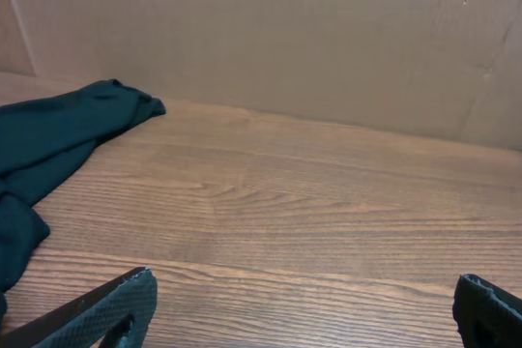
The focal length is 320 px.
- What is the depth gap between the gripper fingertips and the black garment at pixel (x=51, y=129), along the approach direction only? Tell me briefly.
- Close to 29.4 cm.
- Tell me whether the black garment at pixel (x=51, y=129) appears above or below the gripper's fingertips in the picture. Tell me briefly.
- The black garment at pixel (x=51, y=129) appears above the gripper's fingertips in the picture.
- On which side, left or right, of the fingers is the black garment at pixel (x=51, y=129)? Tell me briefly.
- Hmm, left.
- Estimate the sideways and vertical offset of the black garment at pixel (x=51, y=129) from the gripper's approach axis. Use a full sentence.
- The gripper should go 31.3 cm to the left and 4.5 cm down.
